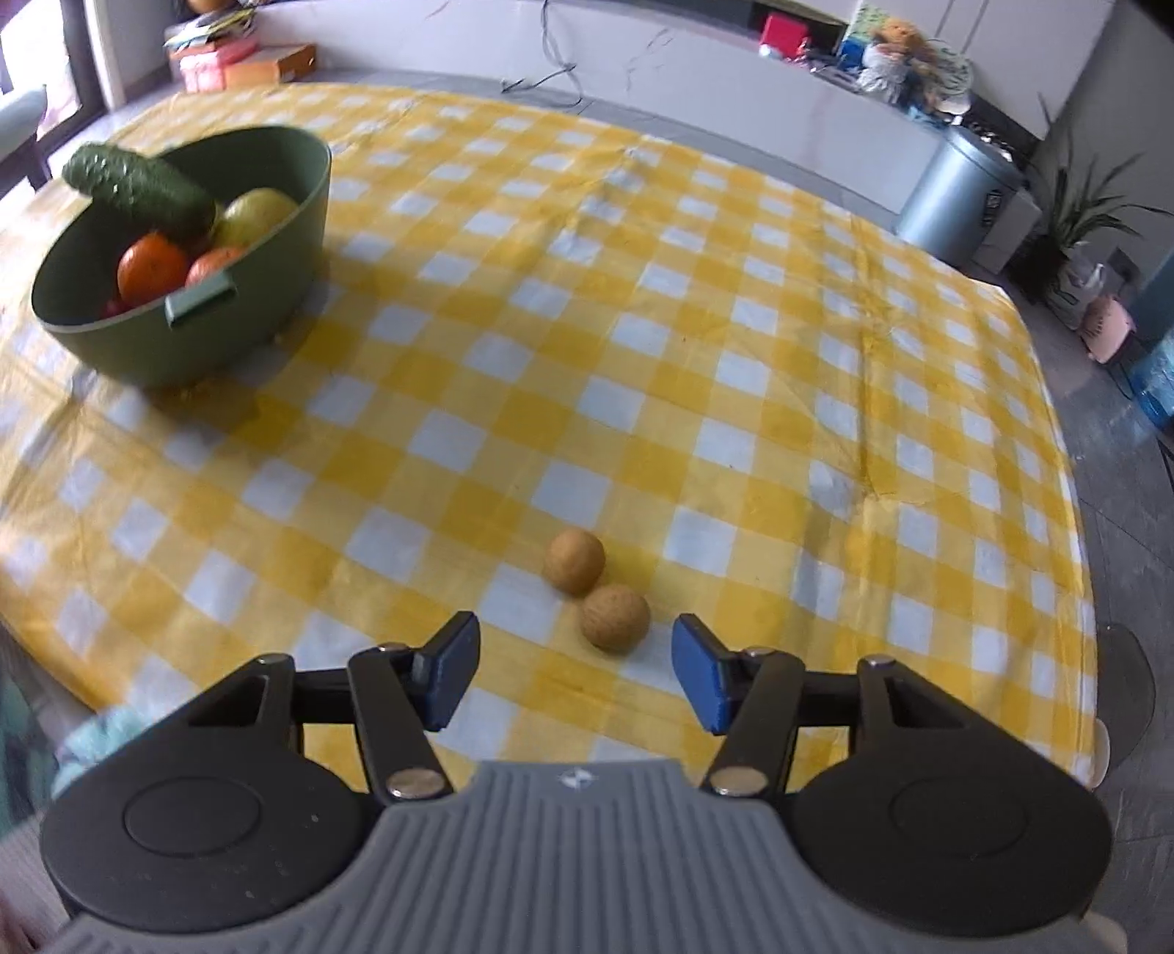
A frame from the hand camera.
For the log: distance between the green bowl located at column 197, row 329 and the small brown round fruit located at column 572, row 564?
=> Roughly 20.1 centimeters.
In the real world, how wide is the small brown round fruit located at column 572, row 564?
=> Roughly 2.3 centimeters.
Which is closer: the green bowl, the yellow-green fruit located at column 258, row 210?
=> The green bowl.
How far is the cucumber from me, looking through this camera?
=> Roughly 19.6 centimeters.
